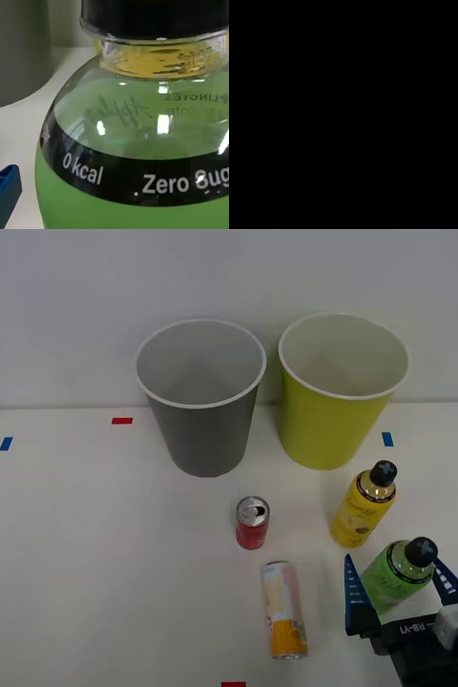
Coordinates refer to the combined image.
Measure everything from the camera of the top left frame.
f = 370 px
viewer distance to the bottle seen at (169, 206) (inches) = 2.5
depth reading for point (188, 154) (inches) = 2.5
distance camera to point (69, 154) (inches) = 2.8
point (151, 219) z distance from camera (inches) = 2.5
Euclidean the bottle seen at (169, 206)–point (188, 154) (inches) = 0.4
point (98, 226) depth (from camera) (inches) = 2.7
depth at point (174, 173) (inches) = 2.5
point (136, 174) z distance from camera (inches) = 2.5
